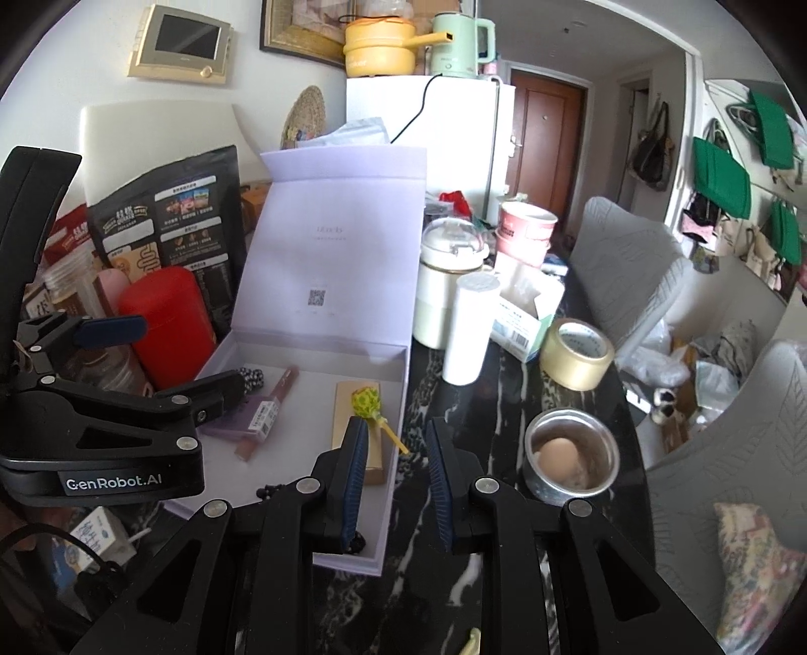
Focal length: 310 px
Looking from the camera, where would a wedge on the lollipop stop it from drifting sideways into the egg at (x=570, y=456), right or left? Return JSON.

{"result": "right"}

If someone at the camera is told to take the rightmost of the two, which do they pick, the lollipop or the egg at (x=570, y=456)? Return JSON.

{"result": "the egg"}

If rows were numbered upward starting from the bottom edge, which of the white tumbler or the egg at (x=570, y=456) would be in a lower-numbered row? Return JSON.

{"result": "the egg"}

